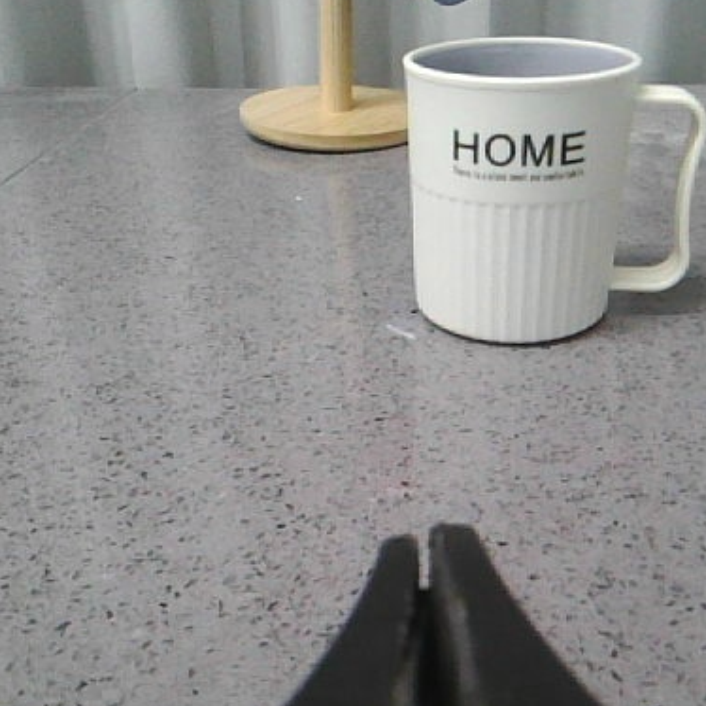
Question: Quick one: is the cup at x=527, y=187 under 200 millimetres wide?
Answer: yes

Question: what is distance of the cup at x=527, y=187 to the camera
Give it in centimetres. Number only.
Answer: 31.4

